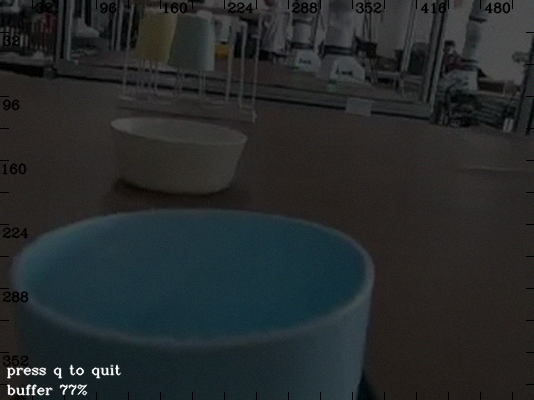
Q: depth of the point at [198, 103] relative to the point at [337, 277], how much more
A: 103.8 cm
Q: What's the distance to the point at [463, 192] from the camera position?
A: 67.8 cm
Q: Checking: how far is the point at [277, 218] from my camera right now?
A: 15.4 cm
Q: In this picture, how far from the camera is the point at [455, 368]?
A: 28.7 cm
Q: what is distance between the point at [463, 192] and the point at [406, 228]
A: 19.9 cm
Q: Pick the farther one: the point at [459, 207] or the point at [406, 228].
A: the point at [459, 207]
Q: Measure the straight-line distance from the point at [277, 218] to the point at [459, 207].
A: 48.6 cm
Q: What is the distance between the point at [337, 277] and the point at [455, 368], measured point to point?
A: 17.1 cm
